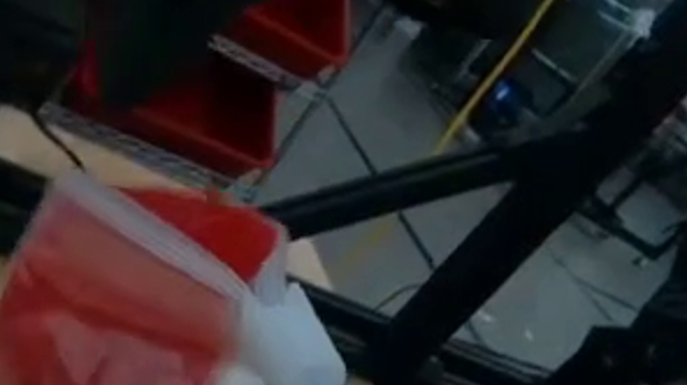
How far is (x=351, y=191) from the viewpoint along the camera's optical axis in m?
0.476

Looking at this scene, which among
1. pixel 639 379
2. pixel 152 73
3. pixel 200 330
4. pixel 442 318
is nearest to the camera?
pixel 200 330

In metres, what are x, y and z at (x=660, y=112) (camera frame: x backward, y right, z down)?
(-0.497, 0.193, -0.047)

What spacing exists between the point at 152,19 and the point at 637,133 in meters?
0.373

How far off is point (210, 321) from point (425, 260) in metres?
3.049

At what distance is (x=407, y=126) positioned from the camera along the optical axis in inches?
164.63

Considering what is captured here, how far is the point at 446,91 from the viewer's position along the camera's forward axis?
4.764 metres

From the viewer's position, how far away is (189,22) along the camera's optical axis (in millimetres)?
212

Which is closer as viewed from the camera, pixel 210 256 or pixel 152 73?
pixel 210 256

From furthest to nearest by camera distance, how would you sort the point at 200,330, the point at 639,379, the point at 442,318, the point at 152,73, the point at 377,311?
1. the point at 639,379
2. the point at 377,311
3. the point at 442,318
4. the point at 152,73
5. the point at 200,330

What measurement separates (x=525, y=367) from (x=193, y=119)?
4.456 feet

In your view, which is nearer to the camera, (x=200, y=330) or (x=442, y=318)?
(x=200, y=330)

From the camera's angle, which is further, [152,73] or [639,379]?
[639,379]

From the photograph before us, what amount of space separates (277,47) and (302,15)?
155 mm

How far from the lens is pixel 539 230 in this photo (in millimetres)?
533

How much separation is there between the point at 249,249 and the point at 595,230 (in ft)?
18.620

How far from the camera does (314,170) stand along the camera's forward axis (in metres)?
3.162

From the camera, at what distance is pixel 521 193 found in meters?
0.525

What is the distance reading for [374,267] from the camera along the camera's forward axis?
107.53 inches

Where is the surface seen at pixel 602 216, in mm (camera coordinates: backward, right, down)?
(-5320, 1722, 180)

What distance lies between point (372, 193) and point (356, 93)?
12.041 feet

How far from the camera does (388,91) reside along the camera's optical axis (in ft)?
14.881

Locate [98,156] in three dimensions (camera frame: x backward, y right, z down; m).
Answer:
(-0.588, -0.196, -0.029)
